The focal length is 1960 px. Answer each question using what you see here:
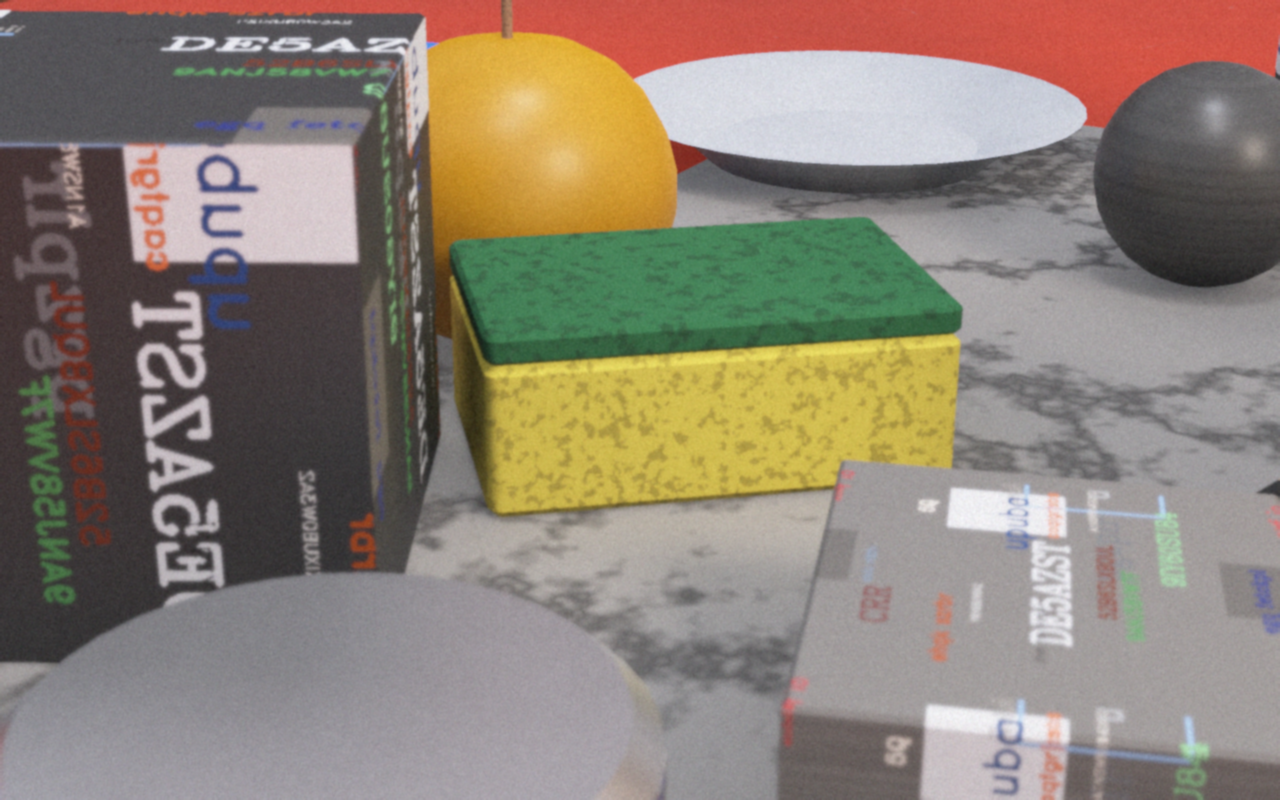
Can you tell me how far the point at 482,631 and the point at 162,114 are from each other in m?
0.100

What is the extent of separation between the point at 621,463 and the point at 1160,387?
0.137 metres

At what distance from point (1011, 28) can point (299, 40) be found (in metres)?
0.505

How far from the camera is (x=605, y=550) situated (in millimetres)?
364

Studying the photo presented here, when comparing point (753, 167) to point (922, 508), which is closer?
point (922, 508)

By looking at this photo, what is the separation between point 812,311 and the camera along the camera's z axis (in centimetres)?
37.4

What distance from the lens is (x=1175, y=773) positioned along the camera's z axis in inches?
9.83

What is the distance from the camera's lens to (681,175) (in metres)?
0.597

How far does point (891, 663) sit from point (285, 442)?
0.338 ft

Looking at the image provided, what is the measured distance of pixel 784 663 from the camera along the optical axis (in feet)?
1.068

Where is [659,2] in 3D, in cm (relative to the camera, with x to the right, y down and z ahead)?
(0.8, -17.2, 85.0)

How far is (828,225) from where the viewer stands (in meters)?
0.425

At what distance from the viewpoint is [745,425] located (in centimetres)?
37.7

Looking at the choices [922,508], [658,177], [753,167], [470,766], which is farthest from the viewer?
[753,167]

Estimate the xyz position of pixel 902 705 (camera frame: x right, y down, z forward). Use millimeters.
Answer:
(34, 40, 257)

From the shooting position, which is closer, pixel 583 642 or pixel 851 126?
pixel 583 642

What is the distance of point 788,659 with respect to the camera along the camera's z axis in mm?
327
